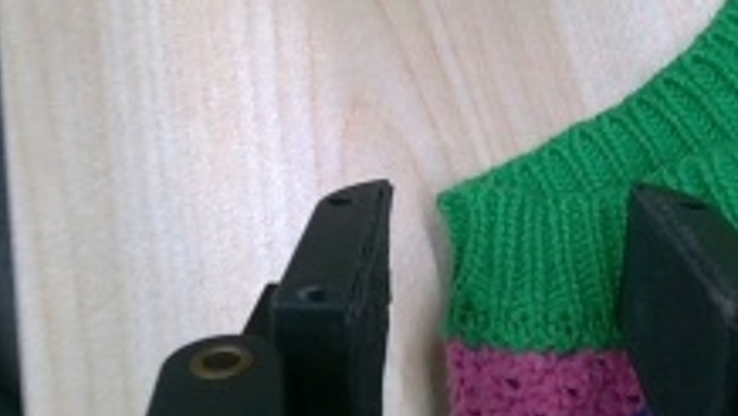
Question: Please report the distance between the lens and the spot at column 431, row 99. (Unit: centimetres) Return JSON.
Answer: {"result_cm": 13.1}

Question: How far away does the spot at column 671, row 150 sit from the point where this was shot (centimetres)? Return JSON.
Answer: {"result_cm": 10.2}

Question: What depth does the camera see the spot at column 86, row 214 at (centimetres)? Return JSON.
Answer: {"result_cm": 14.1}

